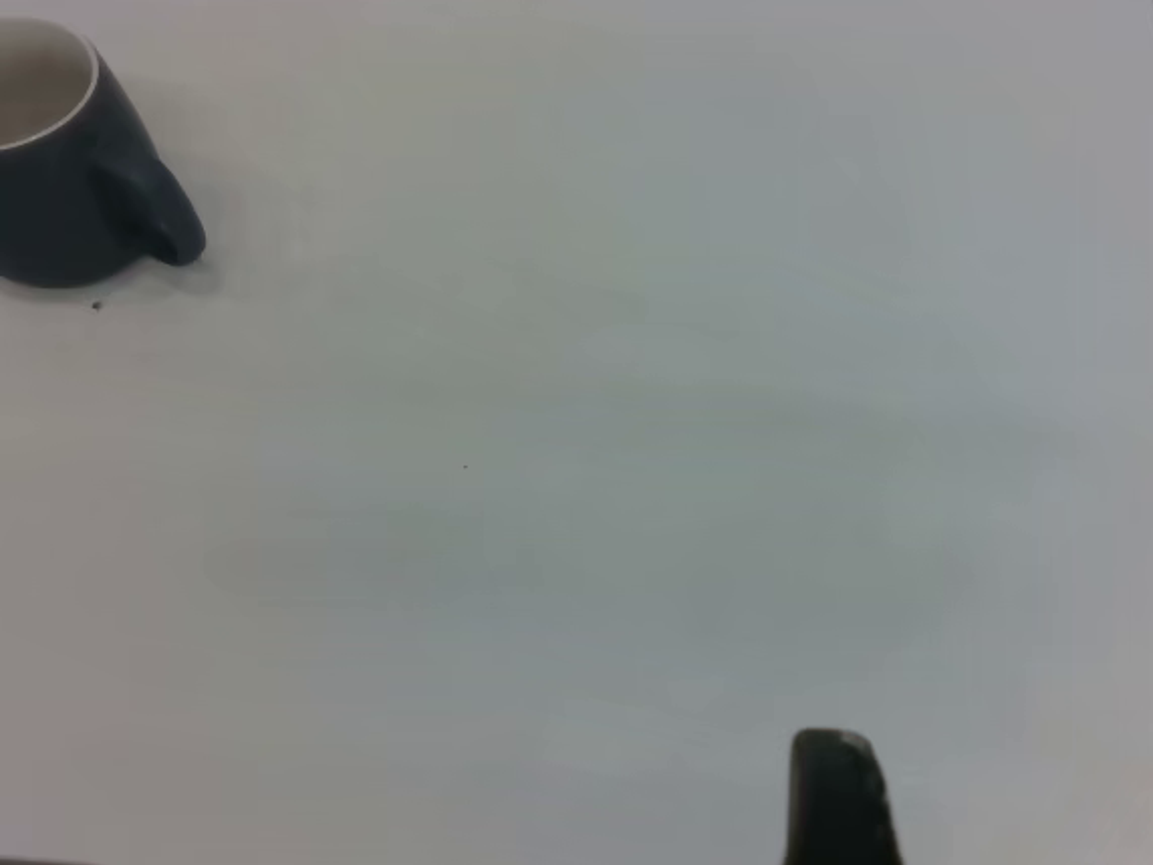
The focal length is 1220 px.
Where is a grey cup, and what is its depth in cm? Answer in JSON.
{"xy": [71, 156], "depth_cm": 49.6}
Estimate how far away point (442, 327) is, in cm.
55.0
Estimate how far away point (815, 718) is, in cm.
47.3
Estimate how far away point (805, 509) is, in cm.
51.5
